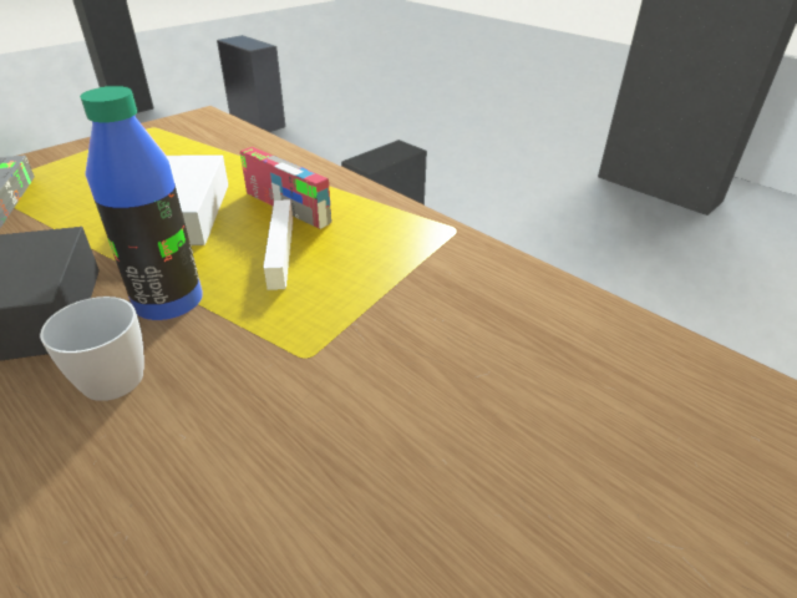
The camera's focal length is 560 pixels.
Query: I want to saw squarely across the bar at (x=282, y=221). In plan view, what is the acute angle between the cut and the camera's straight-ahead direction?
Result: 84°
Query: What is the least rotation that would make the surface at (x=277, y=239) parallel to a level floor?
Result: 0°
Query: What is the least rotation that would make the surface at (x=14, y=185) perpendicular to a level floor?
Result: 1°
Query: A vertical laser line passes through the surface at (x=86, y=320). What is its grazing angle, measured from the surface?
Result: 5°
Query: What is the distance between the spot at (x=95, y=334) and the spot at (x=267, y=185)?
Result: 24 centimetres
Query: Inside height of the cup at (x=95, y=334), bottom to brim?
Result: 5 centimetres
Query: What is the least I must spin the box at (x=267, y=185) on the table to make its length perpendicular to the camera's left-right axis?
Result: 51°
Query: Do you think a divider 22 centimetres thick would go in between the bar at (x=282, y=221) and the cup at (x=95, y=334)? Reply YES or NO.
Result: NO
